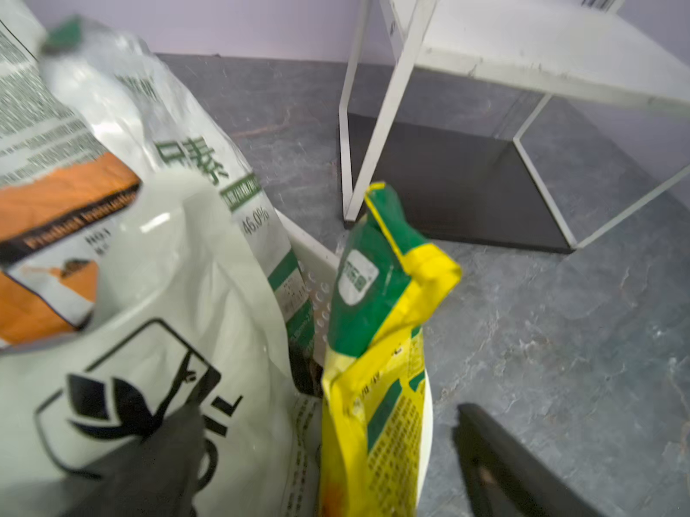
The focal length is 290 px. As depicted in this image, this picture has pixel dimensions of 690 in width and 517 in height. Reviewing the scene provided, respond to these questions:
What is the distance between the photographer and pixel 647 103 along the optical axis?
228 mm

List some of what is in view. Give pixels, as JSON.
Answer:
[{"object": "bag", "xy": [378, 313]}]

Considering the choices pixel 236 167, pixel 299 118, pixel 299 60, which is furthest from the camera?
pixel 299 60

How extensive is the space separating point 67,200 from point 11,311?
3.7 cm

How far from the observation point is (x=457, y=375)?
0.873ft

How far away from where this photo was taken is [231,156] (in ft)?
0.504

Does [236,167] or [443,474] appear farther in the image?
[443,474]

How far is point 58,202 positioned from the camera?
9.3cm

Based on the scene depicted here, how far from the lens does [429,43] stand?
18.6 cm

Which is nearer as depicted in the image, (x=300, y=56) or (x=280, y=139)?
(x=280, y=139)

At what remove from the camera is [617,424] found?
10.96 inches

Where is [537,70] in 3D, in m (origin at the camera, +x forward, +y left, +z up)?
(0.203, -0.128, 0.119)

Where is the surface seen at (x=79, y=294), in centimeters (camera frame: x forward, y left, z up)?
(9.2, 9.0, -1.1)

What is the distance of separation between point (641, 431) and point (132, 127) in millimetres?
427

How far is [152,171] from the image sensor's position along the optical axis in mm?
97

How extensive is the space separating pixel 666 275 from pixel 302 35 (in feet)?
2.021

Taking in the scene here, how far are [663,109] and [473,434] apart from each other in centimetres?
29.2

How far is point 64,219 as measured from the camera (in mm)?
92
